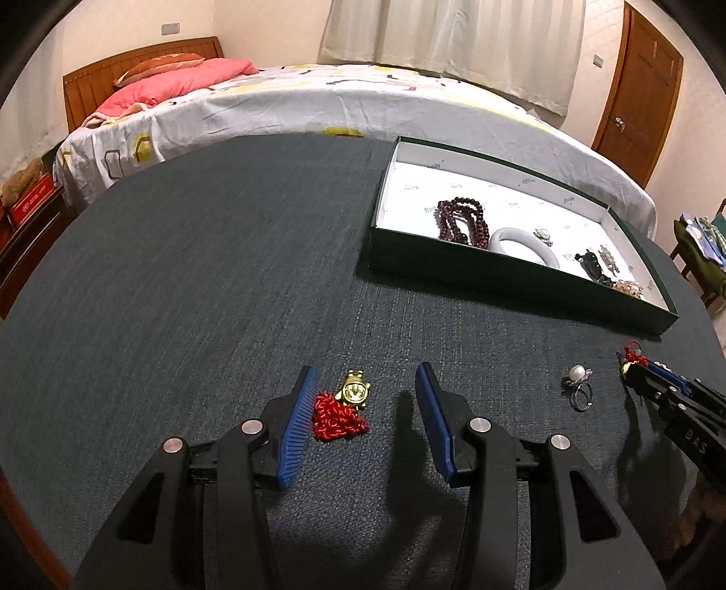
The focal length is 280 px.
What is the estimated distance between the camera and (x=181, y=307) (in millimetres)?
154

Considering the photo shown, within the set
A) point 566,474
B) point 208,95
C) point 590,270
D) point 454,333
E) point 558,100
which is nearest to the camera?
point 566,474

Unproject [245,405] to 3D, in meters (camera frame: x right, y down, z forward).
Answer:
(-0.060, 0.050, 0.121)

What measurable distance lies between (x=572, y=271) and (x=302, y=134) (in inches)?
18.80

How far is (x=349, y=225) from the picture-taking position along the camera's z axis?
21.9 cm

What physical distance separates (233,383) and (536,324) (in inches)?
7.57

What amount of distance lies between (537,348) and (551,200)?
0.264 m

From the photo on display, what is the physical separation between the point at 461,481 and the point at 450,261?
12.9 centimetres

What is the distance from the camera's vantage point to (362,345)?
14.9cm

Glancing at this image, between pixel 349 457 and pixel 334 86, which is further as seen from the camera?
pixel 334 86

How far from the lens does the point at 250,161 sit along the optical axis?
1.040ft

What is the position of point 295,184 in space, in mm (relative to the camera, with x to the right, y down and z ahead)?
(-75, -124, 266)

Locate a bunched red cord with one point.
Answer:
(335, 420)

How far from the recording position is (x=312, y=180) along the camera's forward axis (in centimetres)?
27.5

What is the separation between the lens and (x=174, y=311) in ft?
0.497

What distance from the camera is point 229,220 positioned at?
0.714 feet

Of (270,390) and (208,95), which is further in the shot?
(208,95)

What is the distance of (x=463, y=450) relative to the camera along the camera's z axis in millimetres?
68
